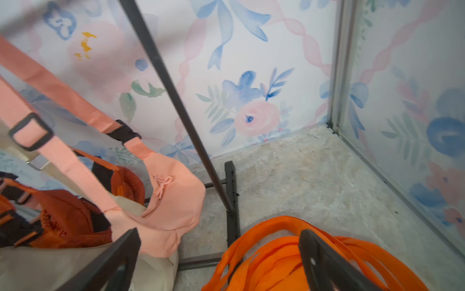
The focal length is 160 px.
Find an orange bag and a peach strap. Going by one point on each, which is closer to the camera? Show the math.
Orange bag: at (272, 270), depth: about 27.9 cm
Peach strap: at (66, 96), depth: about 24.4 cm
Compare the depths: 24.4 < 27.9
Answer: peach strap
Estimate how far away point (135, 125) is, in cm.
50.5
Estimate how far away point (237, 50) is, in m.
0.409
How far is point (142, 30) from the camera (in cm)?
17.2
